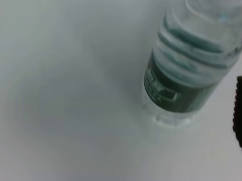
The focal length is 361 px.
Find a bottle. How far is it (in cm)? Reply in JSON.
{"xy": [200, 59], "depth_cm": 24.0}
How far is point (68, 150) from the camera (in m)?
0.313
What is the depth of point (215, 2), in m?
0.204
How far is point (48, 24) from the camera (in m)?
0.383
